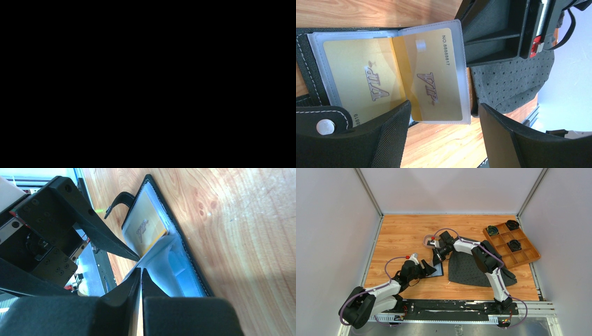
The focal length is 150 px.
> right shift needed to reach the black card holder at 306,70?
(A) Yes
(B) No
(B)
